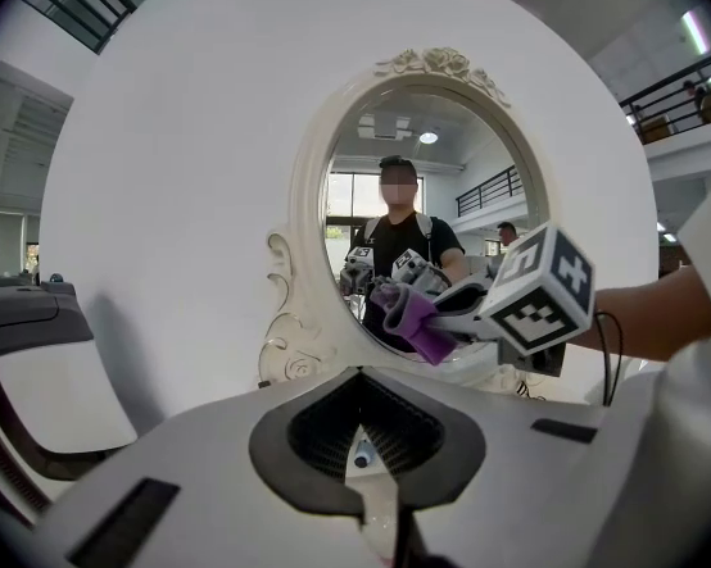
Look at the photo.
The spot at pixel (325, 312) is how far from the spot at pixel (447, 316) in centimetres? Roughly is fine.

18 cm

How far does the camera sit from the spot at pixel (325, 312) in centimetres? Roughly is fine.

30 cm

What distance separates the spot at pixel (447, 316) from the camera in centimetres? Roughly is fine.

23 cm

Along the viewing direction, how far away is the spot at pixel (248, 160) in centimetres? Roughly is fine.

27 cm

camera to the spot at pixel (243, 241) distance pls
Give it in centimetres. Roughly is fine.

29 cm

